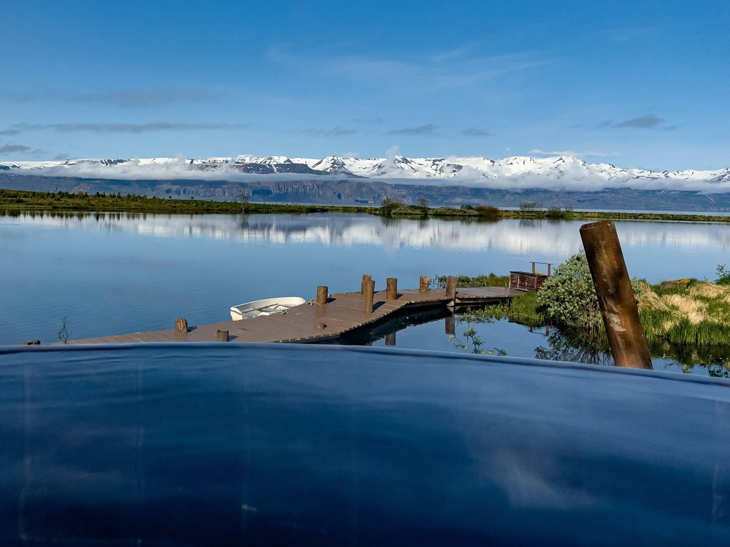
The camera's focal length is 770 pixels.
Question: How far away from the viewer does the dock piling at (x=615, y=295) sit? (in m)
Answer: 3.01 m

